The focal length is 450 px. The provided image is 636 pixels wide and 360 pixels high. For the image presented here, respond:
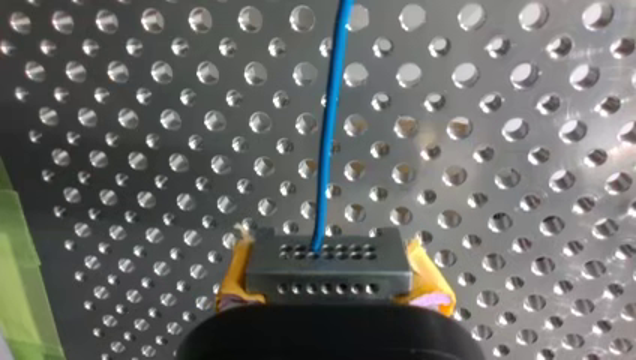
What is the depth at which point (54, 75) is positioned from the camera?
196 mm

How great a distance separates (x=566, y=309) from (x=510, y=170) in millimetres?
73

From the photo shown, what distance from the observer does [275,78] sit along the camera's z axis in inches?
7.04

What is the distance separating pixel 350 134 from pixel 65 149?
0.135 meters

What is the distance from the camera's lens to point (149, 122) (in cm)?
19.8

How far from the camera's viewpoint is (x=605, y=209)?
0.178 meters

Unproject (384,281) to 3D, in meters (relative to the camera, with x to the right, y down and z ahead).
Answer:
(0.015, 0.021, 0.106)

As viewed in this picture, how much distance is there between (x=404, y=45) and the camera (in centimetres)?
16.5

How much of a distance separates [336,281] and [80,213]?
6.87 inches

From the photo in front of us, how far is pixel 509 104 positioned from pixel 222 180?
123mm

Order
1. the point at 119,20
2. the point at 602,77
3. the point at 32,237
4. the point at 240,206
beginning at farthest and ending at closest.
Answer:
the point at 32,237
the point at 240,206
the point at 119,20
the point at 602,77

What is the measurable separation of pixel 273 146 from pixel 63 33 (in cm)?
9.7

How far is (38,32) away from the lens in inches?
7.43

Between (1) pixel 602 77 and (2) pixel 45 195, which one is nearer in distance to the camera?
(1) pixel 602 77

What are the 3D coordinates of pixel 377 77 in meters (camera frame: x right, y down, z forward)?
(0.022, -0.044, 0.171)

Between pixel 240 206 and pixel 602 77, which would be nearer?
pixel 602 77

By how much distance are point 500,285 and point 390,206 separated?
0.062 m

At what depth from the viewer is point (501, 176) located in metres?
0.180

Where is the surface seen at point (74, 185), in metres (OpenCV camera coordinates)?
(-0.119, -0.004, 0.220)

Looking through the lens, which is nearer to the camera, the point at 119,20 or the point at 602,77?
the point at 602,77

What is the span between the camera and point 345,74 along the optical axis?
0.566 ft

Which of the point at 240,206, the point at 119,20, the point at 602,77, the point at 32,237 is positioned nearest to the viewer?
the point at 602,77

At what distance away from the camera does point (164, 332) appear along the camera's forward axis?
10.05 inches
